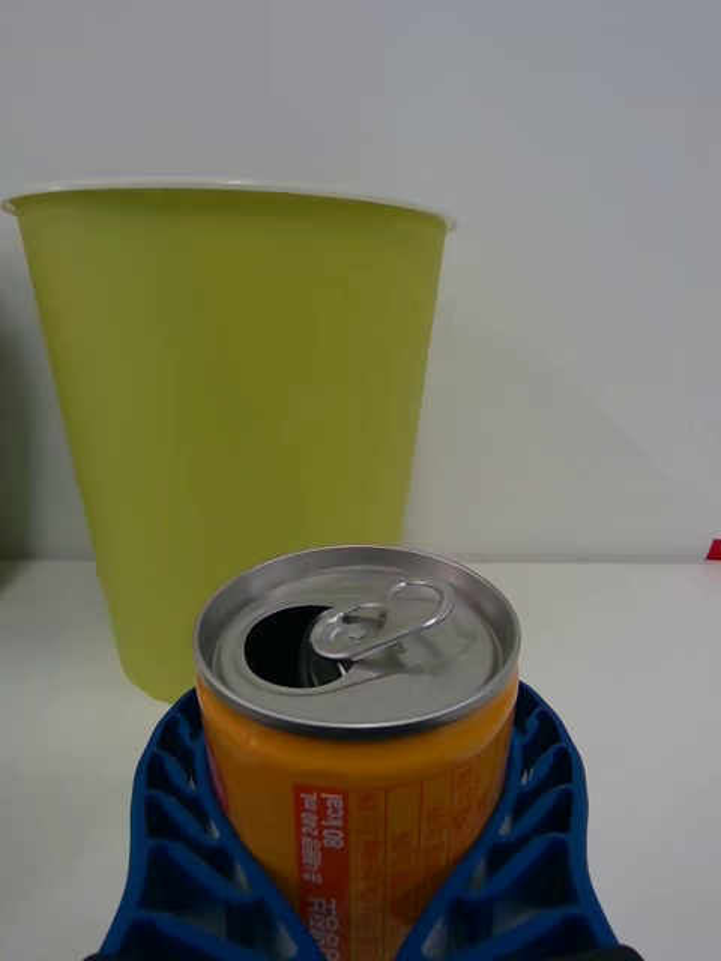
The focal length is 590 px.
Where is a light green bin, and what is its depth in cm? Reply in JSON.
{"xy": [209, 385], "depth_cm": 22.0}
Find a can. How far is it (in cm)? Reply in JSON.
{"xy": [307, 748], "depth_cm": 8.9}
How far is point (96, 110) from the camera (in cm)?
35.2
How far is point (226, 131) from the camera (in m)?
0.358
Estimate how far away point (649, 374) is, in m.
0.419
